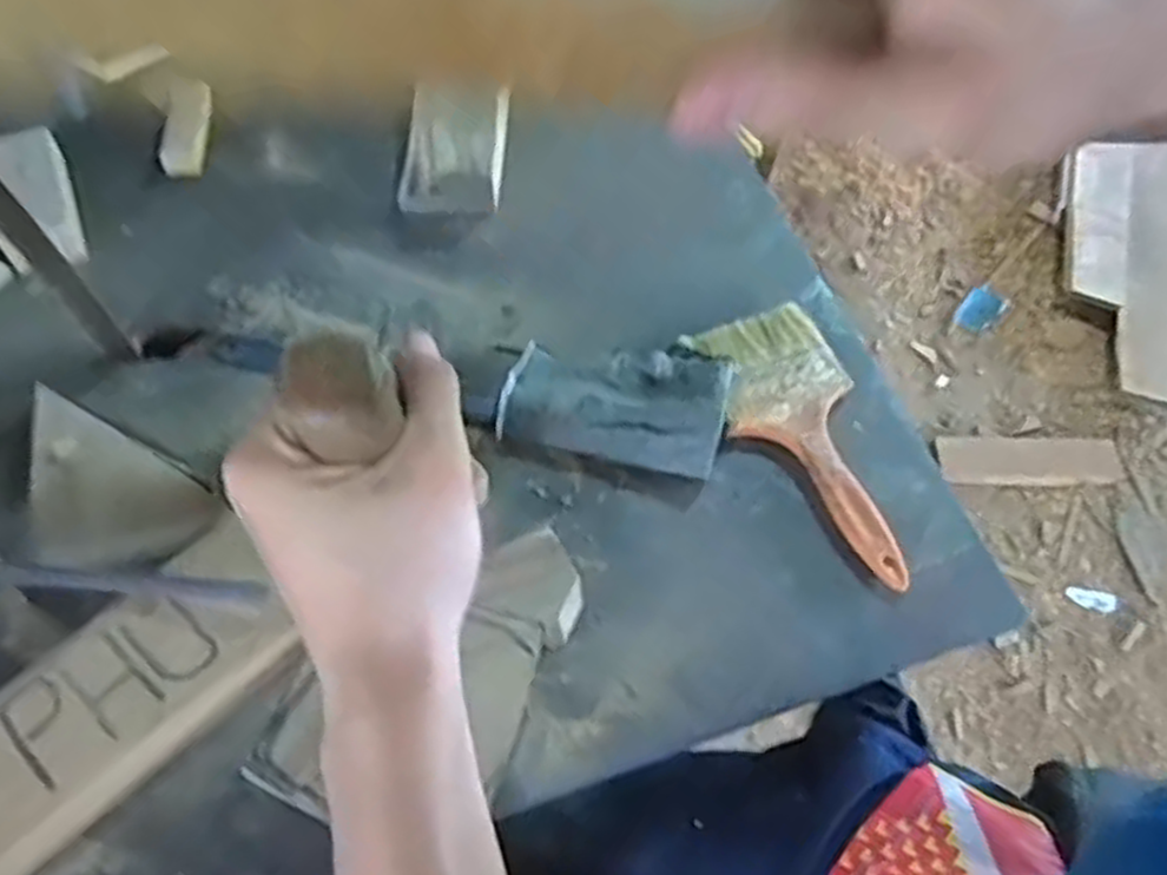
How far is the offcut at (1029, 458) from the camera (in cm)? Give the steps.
Edge pixels: (937, 460), (1120, 460)
Real size across the view ≈ 29.9 cm
Size in pixels = 1120 − 937 = 183 px
Focal length ≈ 910 px
Distance from the camera = focal length × real size ÷ size in pixels = 910 × 29.9 ÷ 183 = 148.7 cm
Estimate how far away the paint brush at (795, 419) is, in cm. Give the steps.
Edge pixels: (755, 314), (899, 593)
Real size across the view ≈ 18.6 cm
Size in pixels = √((899 − 755)² + (593 − 314)²) = 314 px
Distance from the camera = focal length × real size ÷ size in pixels = 910 × 18.6 ÷ 314 = 53.9 cm
